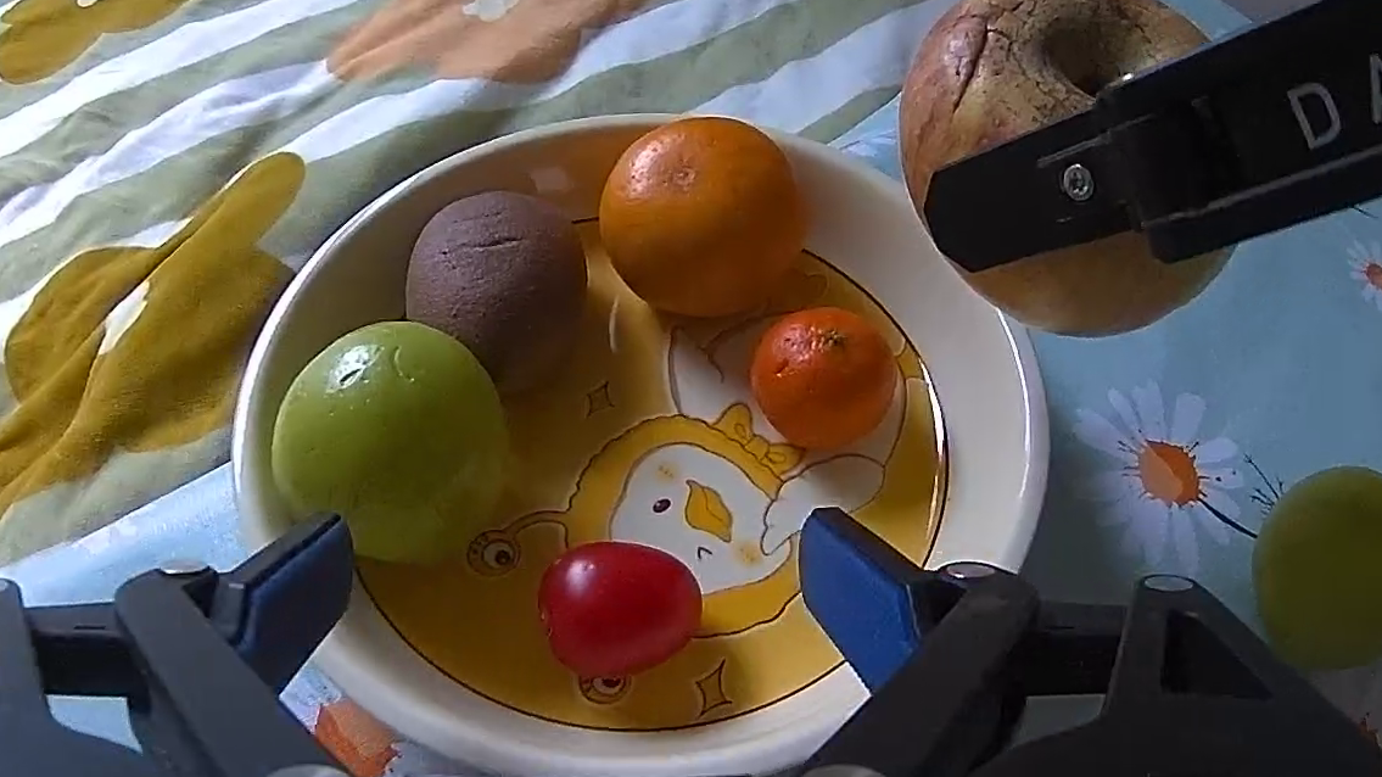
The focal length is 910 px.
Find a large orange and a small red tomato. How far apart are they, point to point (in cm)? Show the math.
Large orange: pixel (700, 217), depth ≈ 23.0 cm
Small red tomato: pixel (620, 607), depth ≈ 17.8 cm
Offset across the image ≈ 8.7 cm
Depth offset = 23.0 - 17.8 = 5.2 cm
Distance = sqrt(offset across the image^2 + depth offset^2) = sqrt(8.7^2 + 5.2^2) = 10.1 cm
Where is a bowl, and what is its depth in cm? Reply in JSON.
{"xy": [647, 442], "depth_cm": 23.1}
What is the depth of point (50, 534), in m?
0.420
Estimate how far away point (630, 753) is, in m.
0.159
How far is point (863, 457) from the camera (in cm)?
22.1
